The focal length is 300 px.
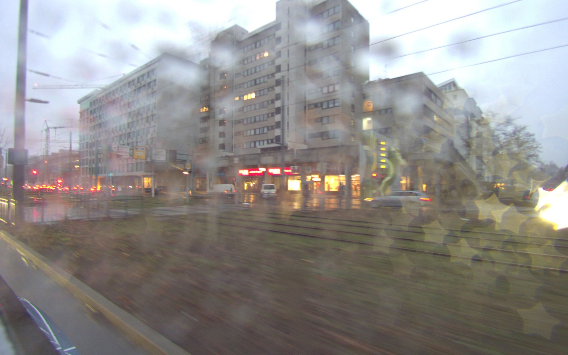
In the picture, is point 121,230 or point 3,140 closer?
point 121,230

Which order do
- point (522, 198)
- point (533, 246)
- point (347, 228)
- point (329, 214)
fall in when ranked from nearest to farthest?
point (533, 246) → point (347, 228) → point (329, 214) → point (522, 198)

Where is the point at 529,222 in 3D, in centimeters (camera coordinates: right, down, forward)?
(1060, 189, 1254)

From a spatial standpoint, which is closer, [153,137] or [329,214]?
[329,214]

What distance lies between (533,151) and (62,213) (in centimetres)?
3785

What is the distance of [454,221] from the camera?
13.1 m

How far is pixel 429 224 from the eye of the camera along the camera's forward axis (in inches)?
480

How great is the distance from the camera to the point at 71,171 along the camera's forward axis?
4787cm

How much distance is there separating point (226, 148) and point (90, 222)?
5970 centimetres

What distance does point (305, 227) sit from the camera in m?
11.4

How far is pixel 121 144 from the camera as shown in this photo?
139ft

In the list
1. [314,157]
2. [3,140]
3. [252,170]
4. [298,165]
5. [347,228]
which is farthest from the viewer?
[252,170]

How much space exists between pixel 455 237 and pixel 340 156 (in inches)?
1127

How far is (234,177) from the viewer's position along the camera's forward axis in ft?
175

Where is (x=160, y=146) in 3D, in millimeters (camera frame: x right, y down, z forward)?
(-18924, -4596, 46955)

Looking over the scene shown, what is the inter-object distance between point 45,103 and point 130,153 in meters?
34.6

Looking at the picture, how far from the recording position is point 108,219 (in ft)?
40.2

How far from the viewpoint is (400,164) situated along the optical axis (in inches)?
1294

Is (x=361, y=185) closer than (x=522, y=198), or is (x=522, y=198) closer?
(x=522, y=198)

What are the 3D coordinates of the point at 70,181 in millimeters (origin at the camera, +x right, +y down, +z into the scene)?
(-33858, 847, 47831)

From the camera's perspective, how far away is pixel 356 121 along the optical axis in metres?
56.7

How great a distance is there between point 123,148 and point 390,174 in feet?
120

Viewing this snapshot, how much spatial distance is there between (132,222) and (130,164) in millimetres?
34242
